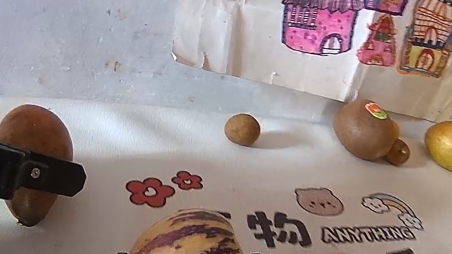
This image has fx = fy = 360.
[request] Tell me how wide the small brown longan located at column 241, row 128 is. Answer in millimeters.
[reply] 29
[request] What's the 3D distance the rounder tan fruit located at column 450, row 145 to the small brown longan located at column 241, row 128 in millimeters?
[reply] 243
